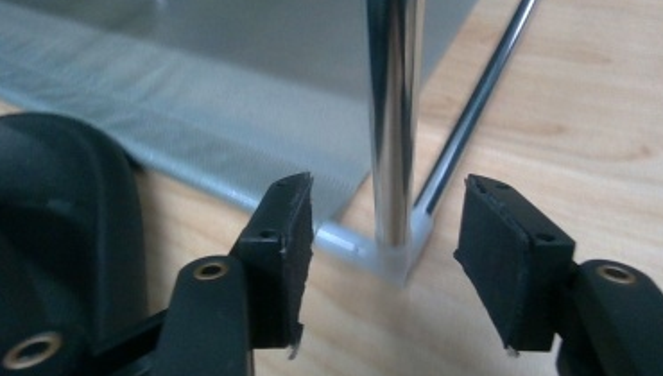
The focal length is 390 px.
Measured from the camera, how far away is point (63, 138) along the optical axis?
18.4cm

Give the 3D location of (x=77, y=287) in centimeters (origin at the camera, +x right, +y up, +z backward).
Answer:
(-8.3, -3.3, -13.0)

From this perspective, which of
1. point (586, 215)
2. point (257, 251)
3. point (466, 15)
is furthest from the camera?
point (466, 15)

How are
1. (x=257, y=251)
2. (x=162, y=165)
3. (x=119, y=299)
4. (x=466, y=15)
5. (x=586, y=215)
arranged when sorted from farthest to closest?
1. (x=466, y=15)
2. (x=162, y=165)
3. (x=586, y=215)
4. (x=119, y=299)
5. (x=257, y=251)

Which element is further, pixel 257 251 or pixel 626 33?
pixel 626 33

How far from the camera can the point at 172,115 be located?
20.7 cm

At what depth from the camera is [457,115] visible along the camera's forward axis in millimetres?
180

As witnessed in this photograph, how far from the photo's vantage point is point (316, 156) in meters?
0.175

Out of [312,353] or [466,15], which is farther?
[466,15]

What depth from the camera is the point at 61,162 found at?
6.95 inches

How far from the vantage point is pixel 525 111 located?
17.5cm

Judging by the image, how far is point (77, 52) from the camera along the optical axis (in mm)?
257

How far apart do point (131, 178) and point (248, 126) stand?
5.8cm

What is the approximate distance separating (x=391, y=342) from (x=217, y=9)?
24.4 centimetres

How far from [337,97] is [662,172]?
0.467 ft

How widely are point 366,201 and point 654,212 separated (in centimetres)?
10.7

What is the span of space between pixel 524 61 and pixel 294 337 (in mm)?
185

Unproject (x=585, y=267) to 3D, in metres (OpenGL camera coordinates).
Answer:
(0.046, -0.014, -0.067)

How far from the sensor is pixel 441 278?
0.133m

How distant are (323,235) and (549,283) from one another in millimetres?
89

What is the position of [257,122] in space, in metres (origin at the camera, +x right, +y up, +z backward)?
(-0.036, 0.032, -0.194)

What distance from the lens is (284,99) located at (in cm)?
20.2

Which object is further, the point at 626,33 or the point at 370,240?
the point at 626,33
